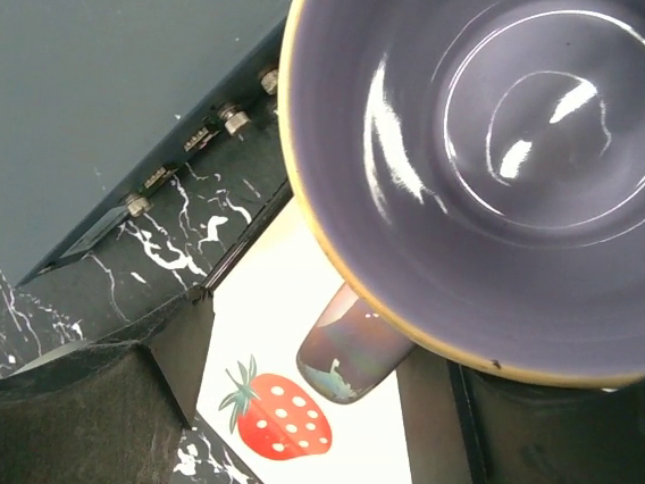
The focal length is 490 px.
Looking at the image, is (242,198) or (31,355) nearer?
(242,198)

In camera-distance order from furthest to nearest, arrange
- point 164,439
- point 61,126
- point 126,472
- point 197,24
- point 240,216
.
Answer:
1. point 240,216
2. point 61,126
3. point 197,24
4. point 164,439
5. point 126,472

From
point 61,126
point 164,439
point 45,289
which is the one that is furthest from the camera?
point 45,289

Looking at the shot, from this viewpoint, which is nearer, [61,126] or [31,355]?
[61,126]

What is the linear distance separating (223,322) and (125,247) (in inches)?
2.83

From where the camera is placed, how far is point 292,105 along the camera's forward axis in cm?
10.2

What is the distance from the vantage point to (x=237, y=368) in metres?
0.254

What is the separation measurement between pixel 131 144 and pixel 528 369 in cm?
16.8

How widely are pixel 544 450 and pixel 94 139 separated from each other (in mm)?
199

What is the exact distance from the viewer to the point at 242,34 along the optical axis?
0.538 feet

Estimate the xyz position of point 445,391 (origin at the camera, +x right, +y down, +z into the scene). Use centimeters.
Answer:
(2.2, 2.7, 8.7)

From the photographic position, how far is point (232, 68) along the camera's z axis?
16.9cm

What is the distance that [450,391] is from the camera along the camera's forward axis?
0.276 ft

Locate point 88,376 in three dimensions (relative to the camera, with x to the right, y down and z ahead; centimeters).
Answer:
(-3.8, 2.2, 8.0)

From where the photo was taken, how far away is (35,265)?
235mm

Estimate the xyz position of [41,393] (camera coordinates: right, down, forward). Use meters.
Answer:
(-0.040, 0.021, 0.070)

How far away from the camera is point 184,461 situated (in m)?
0.295

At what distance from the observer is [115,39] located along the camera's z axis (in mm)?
184

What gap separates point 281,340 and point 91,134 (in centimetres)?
12.4

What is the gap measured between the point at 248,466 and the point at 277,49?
22.2 centimetres

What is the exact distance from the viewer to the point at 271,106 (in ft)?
0.704

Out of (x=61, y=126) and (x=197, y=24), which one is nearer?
(x=197, y=24)

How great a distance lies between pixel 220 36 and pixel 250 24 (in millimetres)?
12
